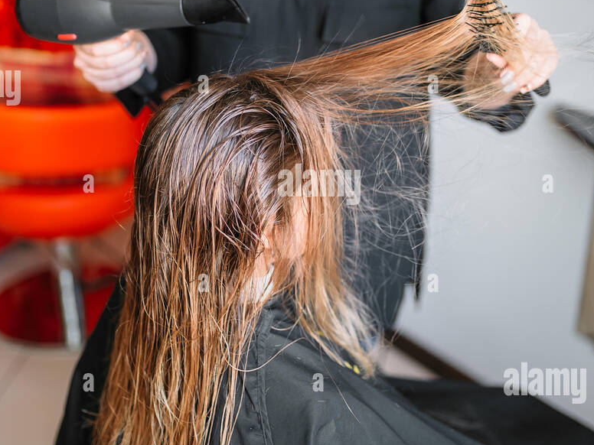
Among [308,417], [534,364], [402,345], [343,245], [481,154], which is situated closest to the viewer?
[308,417]

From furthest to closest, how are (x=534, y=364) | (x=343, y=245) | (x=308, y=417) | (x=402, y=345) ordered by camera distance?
1. (x=402, y=345)
2. (x=534, y=364)
3. (x=343, y=245)
4. (x=308, y=417)

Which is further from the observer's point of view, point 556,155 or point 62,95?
point 62,95

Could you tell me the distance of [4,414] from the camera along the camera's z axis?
79.9 inches

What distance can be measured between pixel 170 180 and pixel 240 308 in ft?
0.57

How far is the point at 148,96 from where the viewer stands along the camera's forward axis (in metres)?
1.25

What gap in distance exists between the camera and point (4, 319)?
237cm

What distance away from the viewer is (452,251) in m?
1.93

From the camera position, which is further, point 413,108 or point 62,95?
point 62,95

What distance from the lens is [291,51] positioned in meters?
1.24

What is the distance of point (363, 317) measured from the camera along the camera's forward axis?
1206 millimetres

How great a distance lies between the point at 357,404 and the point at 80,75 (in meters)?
1.29

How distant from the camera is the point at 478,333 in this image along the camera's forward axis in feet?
6.69

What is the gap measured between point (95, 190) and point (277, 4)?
973 millimetres

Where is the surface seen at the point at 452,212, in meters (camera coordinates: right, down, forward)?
(0.22, -0.01, 1.16)

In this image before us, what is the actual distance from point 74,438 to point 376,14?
78cm

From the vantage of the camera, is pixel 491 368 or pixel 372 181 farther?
pixel 491 368

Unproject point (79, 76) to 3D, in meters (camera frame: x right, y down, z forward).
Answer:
(-0.53, -0.36, 1.97)

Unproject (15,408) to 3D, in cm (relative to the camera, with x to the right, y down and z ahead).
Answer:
(-71, 47, 205)

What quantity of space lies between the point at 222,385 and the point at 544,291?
3.55 feet

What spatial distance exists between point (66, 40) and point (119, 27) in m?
0.07

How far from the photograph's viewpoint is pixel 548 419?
48.6 inches

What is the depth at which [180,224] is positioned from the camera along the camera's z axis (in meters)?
0.89
